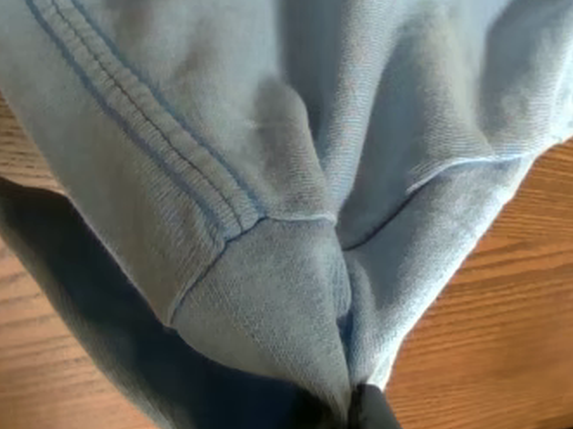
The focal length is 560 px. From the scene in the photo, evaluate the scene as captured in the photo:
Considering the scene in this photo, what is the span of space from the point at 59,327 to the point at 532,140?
0.710ft

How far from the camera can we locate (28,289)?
22.9cm

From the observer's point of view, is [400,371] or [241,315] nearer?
[241,315]

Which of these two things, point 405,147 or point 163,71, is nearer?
point 163,71

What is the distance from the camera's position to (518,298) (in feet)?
1.168

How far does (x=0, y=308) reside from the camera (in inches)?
9.00

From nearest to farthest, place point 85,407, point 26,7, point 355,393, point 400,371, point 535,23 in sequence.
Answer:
1. point 355,393
2. point 26,7
3. point 535,23
4. point 85,407
5. point 400,371

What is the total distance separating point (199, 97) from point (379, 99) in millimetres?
72

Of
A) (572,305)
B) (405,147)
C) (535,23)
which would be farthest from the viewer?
(572,305)

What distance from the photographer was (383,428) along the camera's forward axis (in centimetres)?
7.3

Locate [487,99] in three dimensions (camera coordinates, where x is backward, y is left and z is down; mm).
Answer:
(-230, -85, -49)

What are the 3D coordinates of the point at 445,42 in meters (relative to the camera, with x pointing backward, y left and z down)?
(-0.215, -0.063, -0.068)

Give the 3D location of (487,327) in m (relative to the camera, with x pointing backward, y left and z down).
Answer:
(-0.359, -0.132, 0.075)

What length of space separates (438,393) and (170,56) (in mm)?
307

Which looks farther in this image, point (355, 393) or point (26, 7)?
point (26, 7)

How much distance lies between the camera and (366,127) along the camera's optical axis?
202 mm

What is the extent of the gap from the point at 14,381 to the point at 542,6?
278 mm

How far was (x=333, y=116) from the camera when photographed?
19.2 centimetres

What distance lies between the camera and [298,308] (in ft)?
0.295

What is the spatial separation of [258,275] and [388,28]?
5.61 inches

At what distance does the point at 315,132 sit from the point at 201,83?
1.73 inches

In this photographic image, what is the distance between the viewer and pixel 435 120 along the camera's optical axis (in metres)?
0.209

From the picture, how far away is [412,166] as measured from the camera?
0.206m
